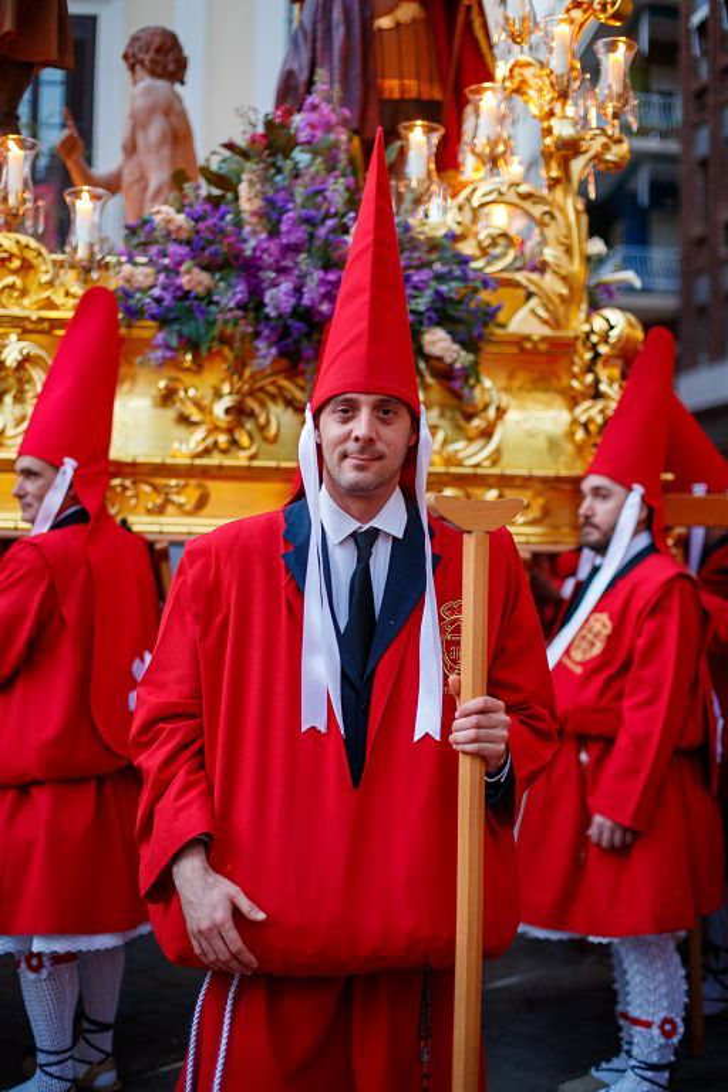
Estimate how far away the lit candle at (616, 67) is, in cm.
506.6
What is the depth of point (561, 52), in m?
5.11
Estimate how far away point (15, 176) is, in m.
5.07
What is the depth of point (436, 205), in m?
5.60
